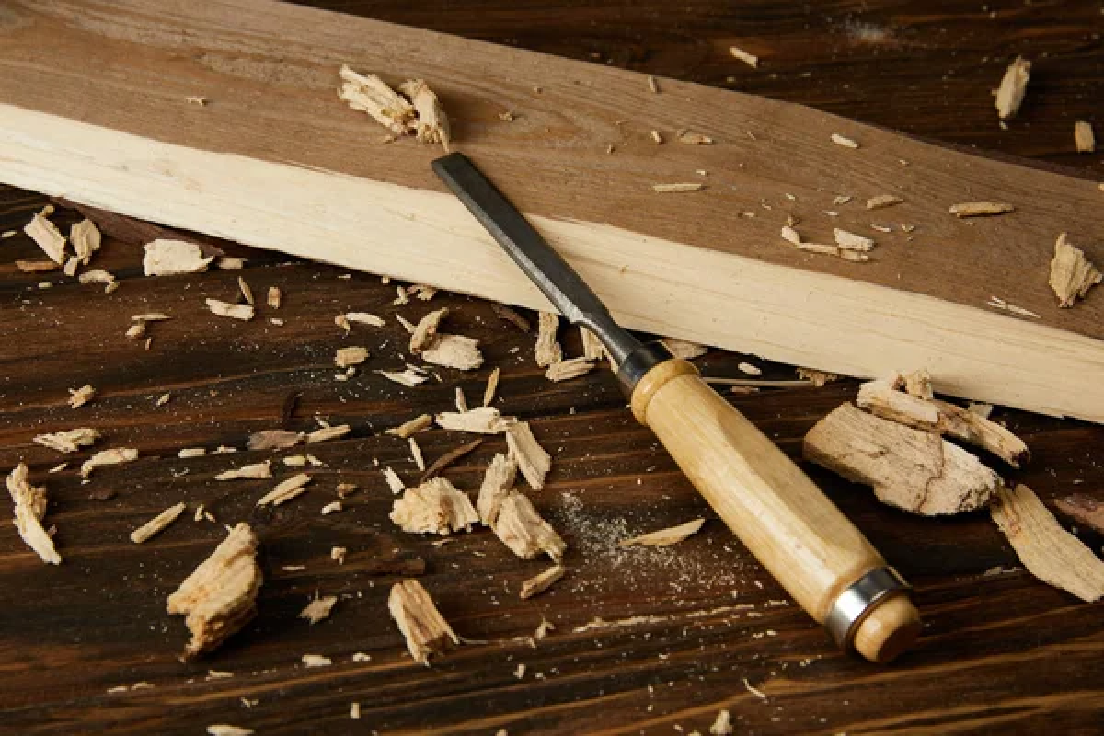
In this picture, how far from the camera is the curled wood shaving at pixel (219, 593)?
Looks like 0.682 m.
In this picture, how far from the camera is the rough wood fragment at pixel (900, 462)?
Looks like 0.733 m.
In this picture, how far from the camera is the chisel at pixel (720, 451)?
Looks like 0.686 m.
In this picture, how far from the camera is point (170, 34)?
Looks like 0.876 m.
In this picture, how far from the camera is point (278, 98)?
Looks like 0.844 m.
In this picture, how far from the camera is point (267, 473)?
Looks like 0.738 m.
